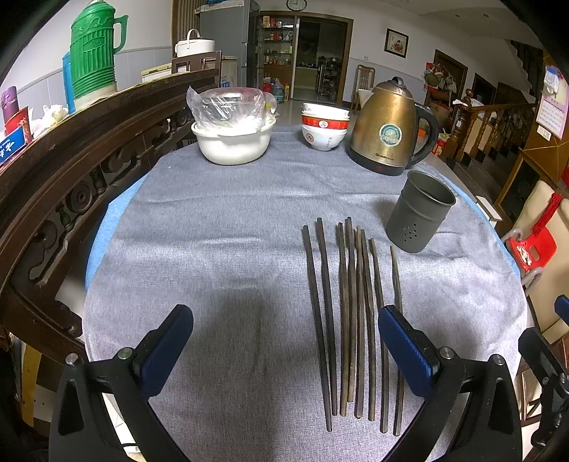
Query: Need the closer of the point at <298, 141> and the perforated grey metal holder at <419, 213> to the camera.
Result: The perforated grey metal holder at <419, 213>.
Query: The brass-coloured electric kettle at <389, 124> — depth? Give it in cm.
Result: 37.5 centimetres.
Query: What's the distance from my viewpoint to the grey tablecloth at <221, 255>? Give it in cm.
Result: 26.4 centimetres.
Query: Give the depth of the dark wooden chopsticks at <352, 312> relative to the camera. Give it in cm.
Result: 22.2 centimetres.
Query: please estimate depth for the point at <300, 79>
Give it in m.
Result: 3.789 metres.
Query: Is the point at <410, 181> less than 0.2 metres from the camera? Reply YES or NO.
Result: NO.
